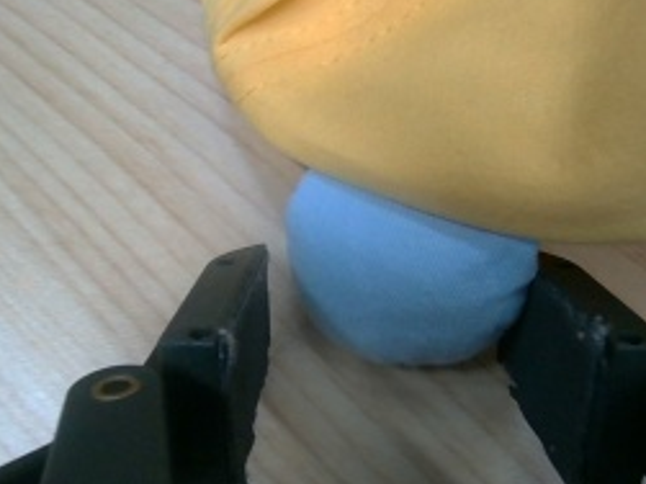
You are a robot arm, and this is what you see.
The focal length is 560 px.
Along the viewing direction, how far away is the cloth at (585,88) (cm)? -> Around 7.0 centimeters.
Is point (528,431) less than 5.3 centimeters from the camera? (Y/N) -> N
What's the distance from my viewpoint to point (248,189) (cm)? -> Estimated at 12.6 centimeters.
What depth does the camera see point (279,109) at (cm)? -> Depth: 10.6 centimeters.
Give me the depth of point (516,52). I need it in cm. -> Roughly 7.6 centimeters.
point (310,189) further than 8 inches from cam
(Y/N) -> N
